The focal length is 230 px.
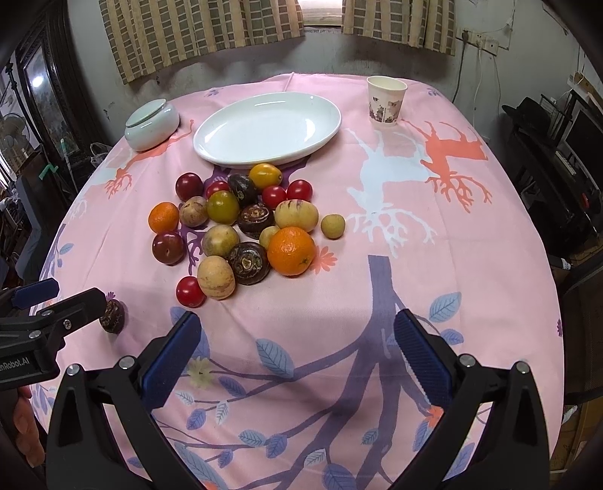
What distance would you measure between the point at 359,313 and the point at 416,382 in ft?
0.290

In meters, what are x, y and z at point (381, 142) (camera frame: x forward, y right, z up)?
(0.331, 0.134, 0.168)

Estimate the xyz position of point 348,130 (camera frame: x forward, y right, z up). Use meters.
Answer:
(0.357, 0.084, 0.199)

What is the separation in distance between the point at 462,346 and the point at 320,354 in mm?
145

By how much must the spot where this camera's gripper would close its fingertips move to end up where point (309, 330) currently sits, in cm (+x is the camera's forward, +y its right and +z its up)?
(7.4, 0.9, -4.0)

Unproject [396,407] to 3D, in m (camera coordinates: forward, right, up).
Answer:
(0.154, 0.085, -0.141)

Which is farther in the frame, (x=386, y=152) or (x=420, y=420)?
(x=386, y=152)

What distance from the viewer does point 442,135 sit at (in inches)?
13.02

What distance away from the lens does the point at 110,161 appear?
1.320ft

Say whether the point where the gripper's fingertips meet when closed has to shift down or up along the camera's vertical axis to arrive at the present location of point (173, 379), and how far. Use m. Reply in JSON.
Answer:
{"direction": "down", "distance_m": 0.018}

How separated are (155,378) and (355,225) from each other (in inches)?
9.45

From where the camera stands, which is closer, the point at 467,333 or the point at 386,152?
the point at 467,333

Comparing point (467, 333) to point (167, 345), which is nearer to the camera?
point (167, 345)

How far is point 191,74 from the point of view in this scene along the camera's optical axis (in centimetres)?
80.8

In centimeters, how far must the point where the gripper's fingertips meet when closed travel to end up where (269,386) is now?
10.4

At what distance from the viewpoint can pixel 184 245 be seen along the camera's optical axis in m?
0.258

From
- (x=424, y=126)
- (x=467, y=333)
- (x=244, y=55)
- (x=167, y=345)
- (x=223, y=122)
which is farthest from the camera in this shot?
(x=244, y=55)

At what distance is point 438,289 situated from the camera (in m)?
0.208

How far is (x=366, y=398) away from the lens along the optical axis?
0.163 m

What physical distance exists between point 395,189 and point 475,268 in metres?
0.144

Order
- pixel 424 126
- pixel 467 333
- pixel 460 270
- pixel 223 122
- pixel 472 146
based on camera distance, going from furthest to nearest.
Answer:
pixel 223 122
pixel 424 126
pixel 472 146
pixel 460 270
pixel 467 333

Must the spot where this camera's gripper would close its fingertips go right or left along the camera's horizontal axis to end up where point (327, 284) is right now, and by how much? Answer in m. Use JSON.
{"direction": "right", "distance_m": 0.027}

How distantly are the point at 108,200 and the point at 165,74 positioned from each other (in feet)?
3.114

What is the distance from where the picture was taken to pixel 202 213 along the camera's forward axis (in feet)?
0.852

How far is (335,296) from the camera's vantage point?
0.716 feet

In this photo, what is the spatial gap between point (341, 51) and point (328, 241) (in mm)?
972

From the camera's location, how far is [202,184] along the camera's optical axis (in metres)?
0.305
